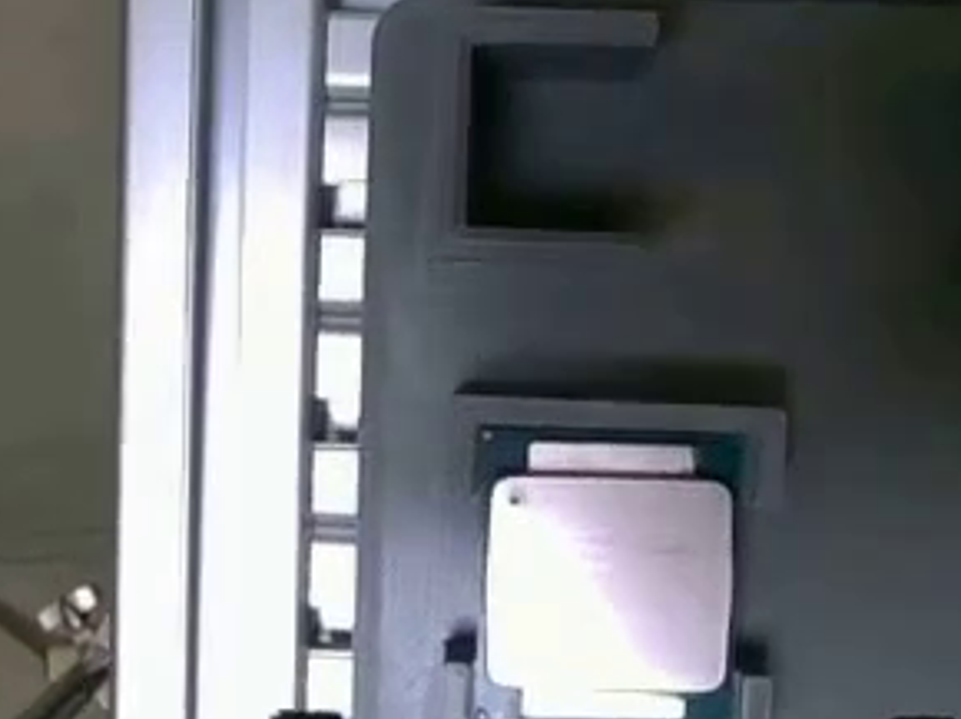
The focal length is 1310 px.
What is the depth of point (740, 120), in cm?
22.8
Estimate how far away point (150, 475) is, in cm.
24.2
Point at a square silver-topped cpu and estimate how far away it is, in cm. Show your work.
Position in the image: (604, 568)
Opposite edges: (488, 584), (730, 584)
Span in the image = 730 − 488 = 242 px
Actual span ≈ 4.1 cm
Depth = focal length × actual span / span in the image = 1310 × 4.1 / 242 = 22.2 cm
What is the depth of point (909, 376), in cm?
23.0
